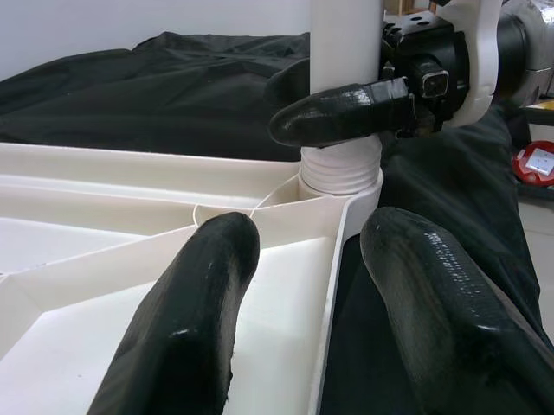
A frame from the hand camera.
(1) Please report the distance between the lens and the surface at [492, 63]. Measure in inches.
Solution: approx. 6.5 inches
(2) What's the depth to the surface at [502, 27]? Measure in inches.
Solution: approx. 7.1 inches
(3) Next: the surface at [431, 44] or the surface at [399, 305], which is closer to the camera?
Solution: the surface at [399, 305]
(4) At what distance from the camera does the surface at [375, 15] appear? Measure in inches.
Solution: approx. 6.2 inches
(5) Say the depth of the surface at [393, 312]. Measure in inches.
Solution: approx. 3.3 inches
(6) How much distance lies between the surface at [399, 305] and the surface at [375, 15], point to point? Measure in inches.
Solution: approx. 5.4 inches
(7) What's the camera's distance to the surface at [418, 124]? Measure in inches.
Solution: approx. 7.1 inches
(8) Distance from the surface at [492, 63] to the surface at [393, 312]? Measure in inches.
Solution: approx. 5.7 inches
